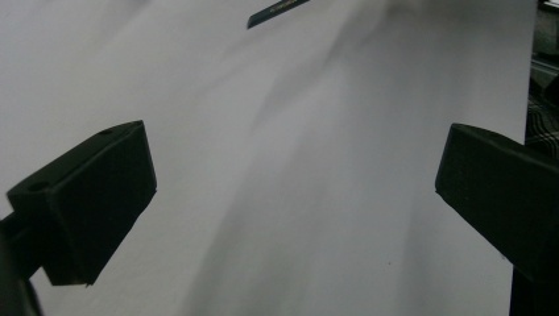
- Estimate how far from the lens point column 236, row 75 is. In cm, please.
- Estimated at 19.2 centimetres.
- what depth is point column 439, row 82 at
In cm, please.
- Around 20.0 centimetres.
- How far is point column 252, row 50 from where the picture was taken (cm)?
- It's about 20.2 centimetres away.
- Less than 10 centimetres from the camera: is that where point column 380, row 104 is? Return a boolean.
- false
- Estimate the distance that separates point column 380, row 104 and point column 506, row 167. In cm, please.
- Straight line: 12.8 centimetres.
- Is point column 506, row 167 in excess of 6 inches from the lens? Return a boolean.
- false
